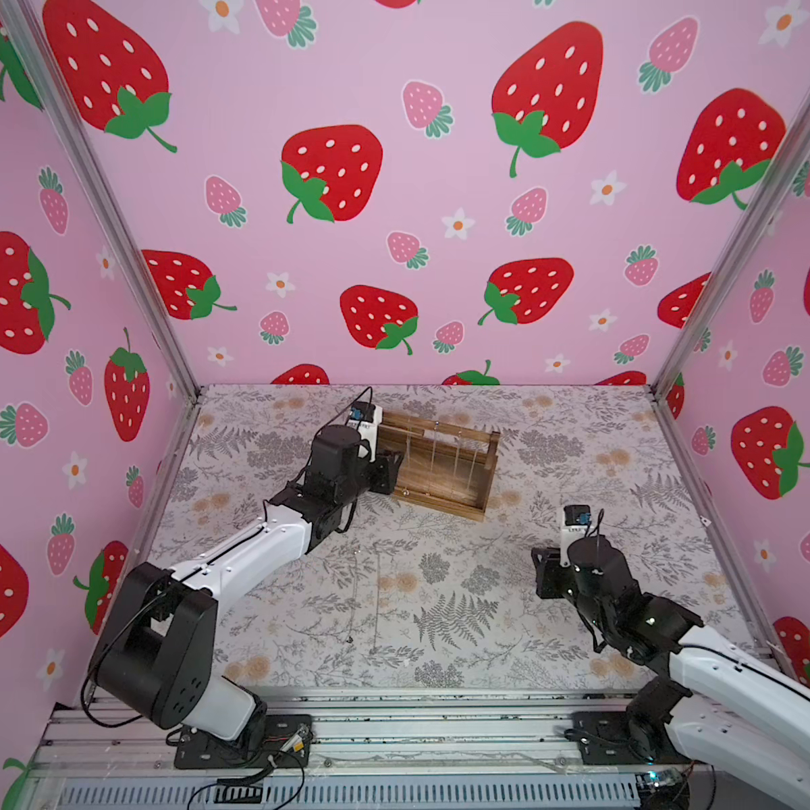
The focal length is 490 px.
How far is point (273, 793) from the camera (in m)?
0.716
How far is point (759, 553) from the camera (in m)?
0.938
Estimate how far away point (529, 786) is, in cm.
72.0
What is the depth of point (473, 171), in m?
0.889
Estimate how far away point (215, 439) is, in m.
1.139
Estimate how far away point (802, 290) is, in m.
0.834
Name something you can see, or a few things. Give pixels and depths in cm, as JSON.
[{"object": "aluminium base rail", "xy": [452, 747], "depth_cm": 75.3}]
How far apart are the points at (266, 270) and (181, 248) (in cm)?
17.0
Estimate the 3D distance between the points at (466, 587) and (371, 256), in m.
0.679
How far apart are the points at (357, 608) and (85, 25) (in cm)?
100.2
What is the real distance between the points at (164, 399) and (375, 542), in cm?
62.4
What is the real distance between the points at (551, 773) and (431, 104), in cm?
106.0
